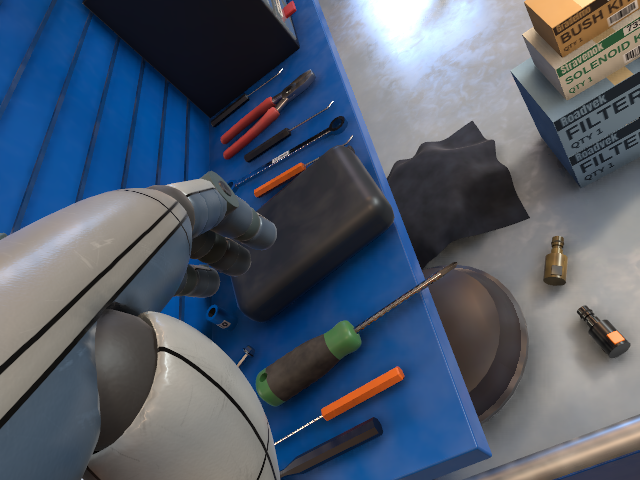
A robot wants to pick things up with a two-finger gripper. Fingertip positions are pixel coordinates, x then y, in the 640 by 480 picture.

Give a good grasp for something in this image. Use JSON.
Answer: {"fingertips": [[331, 324], [355, 370]]}

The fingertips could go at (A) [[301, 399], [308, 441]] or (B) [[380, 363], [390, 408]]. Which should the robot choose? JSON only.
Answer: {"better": "B", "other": "off_balance"}

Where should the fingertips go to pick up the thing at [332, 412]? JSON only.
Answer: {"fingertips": [[359, 383], [368, 409]]}

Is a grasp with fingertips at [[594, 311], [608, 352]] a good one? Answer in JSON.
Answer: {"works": false, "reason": "too_narrow"}

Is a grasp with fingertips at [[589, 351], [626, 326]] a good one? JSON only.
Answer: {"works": true}

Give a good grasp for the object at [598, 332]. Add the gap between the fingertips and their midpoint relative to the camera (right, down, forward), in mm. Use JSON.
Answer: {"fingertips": [[583, 342], [617, 319]], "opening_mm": 51, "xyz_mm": [364, 119, 659]}

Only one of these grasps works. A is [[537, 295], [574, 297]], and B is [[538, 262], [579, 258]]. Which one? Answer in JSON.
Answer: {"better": "B", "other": "misses"}

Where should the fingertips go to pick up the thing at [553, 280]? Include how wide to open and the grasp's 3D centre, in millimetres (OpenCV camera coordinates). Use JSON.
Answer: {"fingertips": [[541, 262], [577, 261]], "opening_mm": 49, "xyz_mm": [347, 32, 738]}

